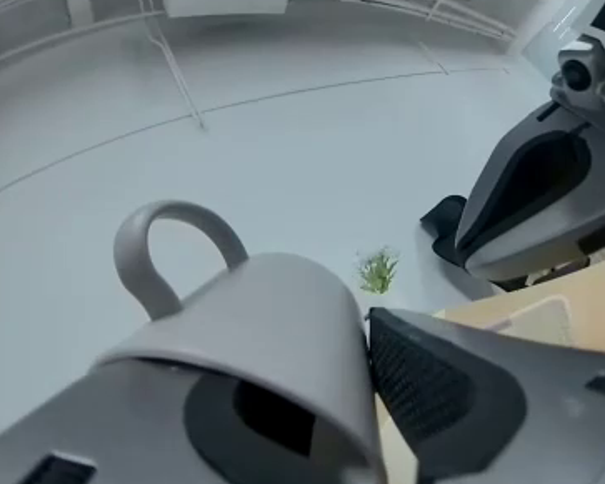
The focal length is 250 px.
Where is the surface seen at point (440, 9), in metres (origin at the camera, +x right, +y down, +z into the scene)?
(1.483, -2.535, 1.756)

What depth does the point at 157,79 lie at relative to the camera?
1150 mm

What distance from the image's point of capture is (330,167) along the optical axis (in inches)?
48.73

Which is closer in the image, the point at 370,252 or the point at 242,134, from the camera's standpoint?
the point at 370,252

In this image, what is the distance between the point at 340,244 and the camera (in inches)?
44.09

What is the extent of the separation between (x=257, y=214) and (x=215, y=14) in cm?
136.1

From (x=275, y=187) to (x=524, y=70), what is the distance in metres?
5.573

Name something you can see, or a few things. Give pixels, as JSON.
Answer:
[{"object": "cup", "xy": [254, 346]}]

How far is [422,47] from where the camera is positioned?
2.073m

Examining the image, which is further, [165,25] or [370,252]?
[165,25]

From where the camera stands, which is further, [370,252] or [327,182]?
[327,182]

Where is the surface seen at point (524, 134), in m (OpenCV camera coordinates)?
(0.137, -0.061, 0.109)

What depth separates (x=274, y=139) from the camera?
3.975 feet

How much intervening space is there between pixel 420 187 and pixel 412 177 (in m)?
0.079

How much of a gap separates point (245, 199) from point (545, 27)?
608.6 centimetres

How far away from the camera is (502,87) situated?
2389 millimetres

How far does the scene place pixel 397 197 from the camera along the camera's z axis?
1.281 metres

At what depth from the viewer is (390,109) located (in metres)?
1.529
